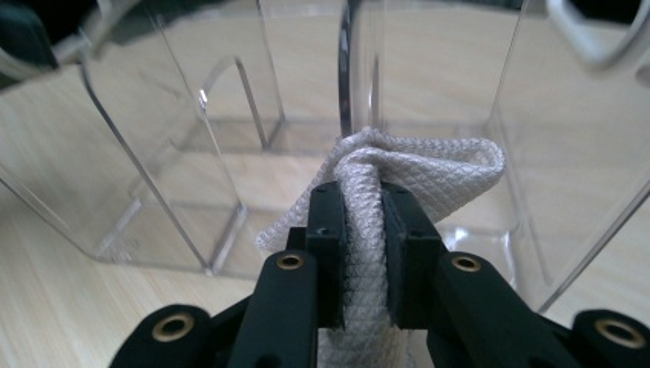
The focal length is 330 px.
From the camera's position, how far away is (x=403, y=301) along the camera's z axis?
7.4cm

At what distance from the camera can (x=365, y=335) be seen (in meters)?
0.078

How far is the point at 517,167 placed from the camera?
0.209m

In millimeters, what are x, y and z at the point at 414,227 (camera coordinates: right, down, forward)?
(20, 9, 74)

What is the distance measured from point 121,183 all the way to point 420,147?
0.219 metres

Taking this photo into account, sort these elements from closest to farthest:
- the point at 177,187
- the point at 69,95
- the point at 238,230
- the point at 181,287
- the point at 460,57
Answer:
the point at 181,287 → the point at 238,230 → the point at 177,187 → the point at 460,57 → the point at 69,95

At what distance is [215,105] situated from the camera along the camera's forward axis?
30.6cm

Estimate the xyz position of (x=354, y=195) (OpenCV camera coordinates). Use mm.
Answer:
(9, 3, 96)

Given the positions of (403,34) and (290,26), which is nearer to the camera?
(403,34)

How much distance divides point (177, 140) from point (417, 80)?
8.42 inches

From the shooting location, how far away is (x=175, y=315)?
5.8 centimetres

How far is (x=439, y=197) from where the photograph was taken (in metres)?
0.111

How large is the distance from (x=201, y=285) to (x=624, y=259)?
0.693 feet

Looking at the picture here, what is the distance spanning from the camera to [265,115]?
285mm

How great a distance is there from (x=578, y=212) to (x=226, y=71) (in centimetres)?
32.7

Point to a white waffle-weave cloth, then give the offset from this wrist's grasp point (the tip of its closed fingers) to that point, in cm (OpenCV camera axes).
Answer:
[428,167], offset (2.4, -1.4, -0.8)

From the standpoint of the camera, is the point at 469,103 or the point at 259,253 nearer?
the point at 259,253

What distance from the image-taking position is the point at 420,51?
336 millimetres
